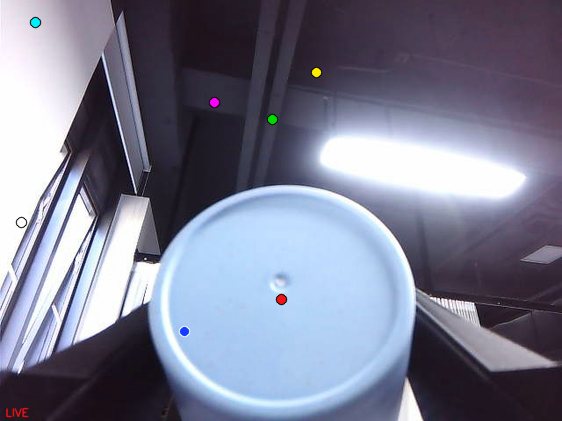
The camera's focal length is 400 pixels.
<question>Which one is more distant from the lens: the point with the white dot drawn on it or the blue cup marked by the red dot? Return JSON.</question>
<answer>{"answer": "point with the white dot drawn on it"}</answer>
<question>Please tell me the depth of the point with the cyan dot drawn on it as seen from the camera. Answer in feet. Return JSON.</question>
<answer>{"answer_ft": 4.1}</answer>
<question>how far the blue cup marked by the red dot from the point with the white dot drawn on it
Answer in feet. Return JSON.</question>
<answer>{"answer_ft": 5.3}</answer>
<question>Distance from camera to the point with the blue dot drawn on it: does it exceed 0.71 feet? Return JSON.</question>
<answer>{"answer": false}</answer>
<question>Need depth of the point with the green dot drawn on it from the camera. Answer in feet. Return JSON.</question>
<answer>{"answer_ft": 8.8}</answer>
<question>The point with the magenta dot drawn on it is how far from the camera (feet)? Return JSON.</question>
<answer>{"answer_ft": 8.9}</answer>
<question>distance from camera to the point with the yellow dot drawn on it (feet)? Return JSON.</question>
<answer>{"answer_ft": 8.3}</answer>
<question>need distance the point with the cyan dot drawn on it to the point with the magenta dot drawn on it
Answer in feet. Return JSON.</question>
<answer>{"answer_ft": 4.9}</answer>
